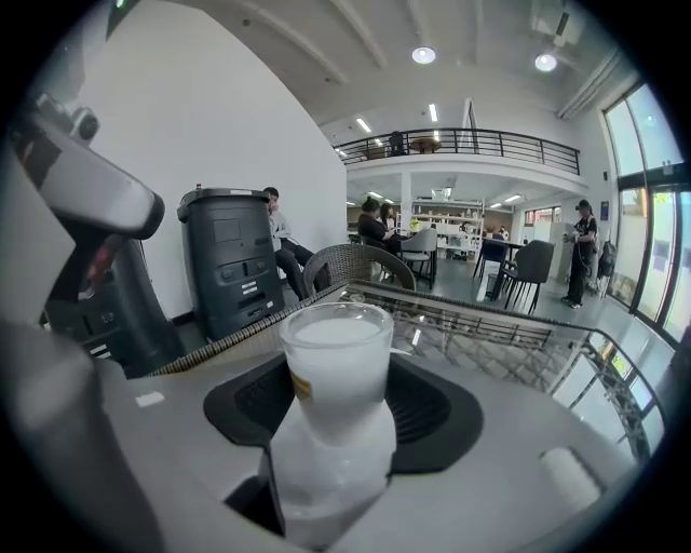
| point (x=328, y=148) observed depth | 2.27 meters |
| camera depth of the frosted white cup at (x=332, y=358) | 0.06 meters |
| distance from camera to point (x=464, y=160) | 2.70 meters |
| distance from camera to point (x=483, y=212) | 3.01 meters |
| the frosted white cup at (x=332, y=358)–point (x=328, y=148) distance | 3.06 meters |
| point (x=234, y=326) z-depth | 0.85 meters |
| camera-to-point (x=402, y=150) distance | 3.51 meters |
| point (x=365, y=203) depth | 1.91 meters |
